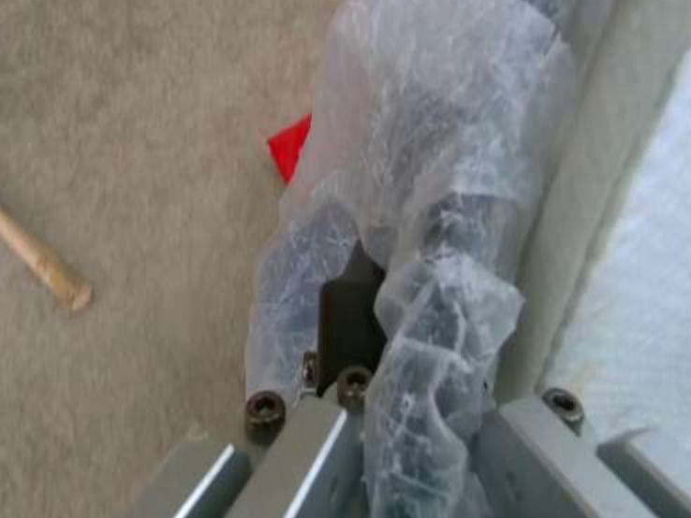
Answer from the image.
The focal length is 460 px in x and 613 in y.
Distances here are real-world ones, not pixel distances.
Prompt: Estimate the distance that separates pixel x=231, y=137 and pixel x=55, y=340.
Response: 8.0 inches.

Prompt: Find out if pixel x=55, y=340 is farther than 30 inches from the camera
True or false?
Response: False.

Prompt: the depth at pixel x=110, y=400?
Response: 14.5 inches.

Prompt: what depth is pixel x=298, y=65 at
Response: 18.5 inches.

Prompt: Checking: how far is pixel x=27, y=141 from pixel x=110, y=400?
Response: 7.8 inches.

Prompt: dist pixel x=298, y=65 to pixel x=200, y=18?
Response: 4.2 inches.

